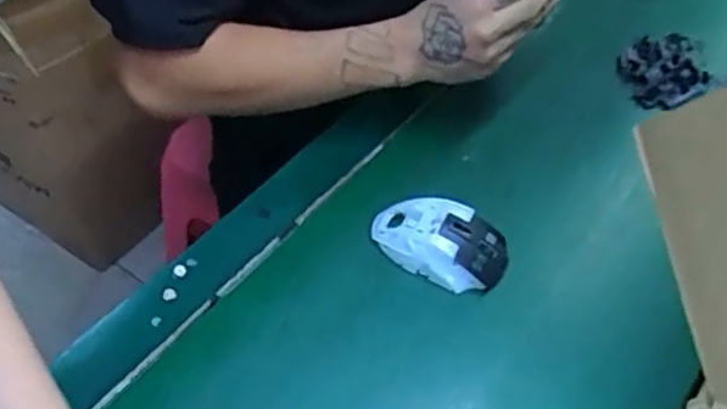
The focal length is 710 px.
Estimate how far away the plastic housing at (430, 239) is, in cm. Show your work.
Edge pixels: (378, 214), (505, 273)
True span ≈ 12.0 cm
Apparent span = √((505 − 378)² + (273 − 214)²) = 140 px
Distance = focal length × true span / apparent span = 710 × 12.0 / 140 = 60.9 cm
